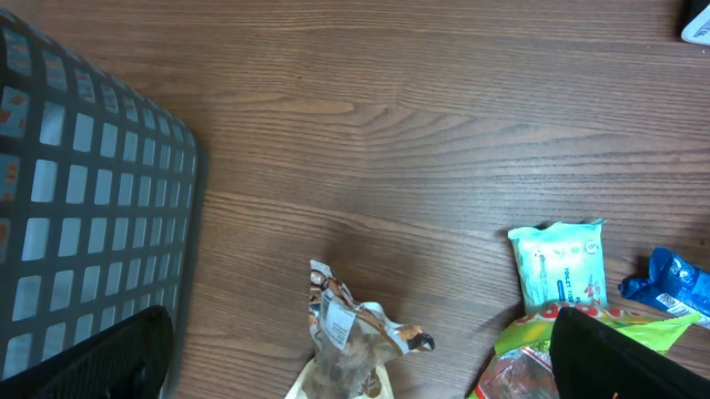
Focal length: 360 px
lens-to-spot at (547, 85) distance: 14.5 in.
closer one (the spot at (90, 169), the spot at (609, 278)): The spot at (90, 169).
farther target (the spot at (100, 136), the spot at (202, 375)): The spot at (202, 375).
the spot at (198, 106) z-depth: 17.2 in.
